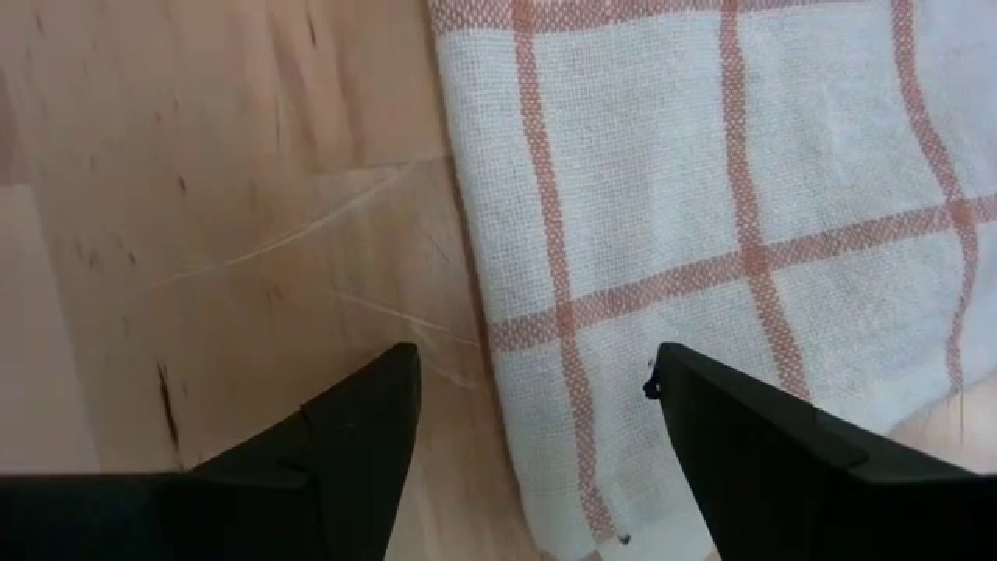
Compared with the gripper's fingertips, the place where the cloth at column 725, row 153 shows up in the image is higher.
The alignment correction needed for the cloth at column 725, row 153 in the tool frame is 4.6 centimeters right and 4.2 centimeters up.
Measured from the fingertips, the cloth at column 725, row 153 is 7.0 centimeters away.
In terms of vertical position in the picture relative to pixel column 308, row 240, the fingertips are further down.
